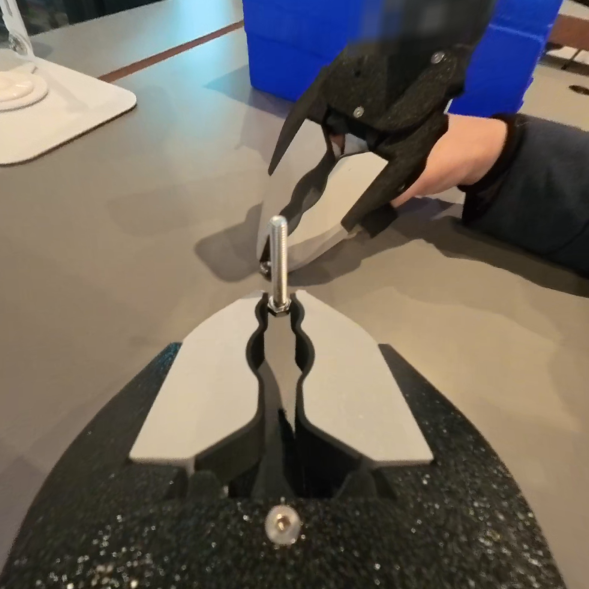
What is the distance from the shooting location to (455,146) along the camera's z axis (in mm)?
205

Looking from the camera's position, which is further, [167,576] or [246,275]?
[246,275]

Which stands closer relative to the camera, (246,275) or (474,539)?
(474,539)

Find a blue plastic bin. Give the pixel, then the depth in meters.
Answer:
(309, 33), 0.316 meters

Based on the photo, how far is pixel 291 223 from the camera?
216 mm

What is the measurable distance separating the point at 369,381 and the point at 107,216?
0.233 meters

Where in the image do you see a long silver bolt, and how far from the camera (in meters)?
(277, 259), 0.108 meters

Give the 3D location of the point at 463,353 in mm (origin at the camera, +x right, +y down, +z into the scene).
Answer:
(105, 38, 193)

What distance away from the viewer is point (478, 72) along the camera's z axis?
10.79 inches

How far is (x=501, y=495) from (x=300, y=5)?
1.297 ft

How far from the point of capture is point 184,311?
186mm

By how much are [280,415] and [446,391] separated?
0.097 m

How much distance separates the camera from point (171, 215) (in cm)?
23.7

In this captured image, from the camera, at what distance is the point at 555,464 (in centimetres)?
15.8

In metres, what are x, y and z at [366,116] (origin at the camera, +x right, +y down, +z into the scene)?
(0.039, -0.099, 0.179)

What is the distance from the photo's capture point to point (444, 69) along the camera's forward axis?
16.5cm

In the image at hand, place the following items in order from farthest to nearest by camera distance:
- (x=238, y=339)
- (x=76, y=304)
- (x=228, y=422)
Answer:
(x=76, y=304) > (x=238, y=339) > (x=228, y=422)

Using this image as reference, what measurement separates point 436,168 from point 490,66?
138 millimetres

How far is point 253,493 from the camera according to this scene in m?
0.131
